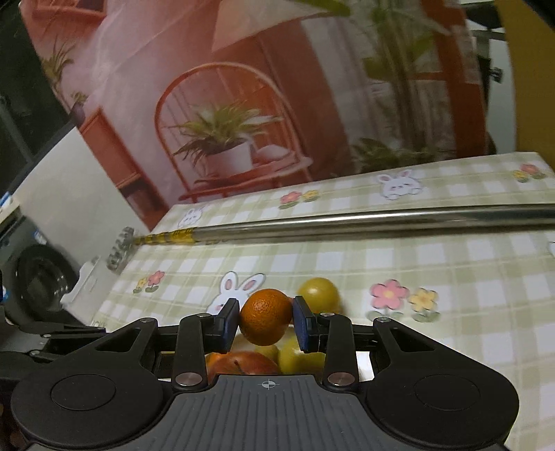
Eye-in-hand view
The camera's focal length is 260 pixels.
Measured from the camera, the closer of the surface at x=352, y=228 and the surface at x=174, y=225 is the surface at x=352, y=228.
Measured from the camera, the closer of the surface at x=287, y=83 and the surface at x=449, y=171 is the surface at x=449, y=171.
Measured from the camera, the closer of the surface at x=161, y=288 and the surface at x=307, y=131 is the surface at x=161, y=288.
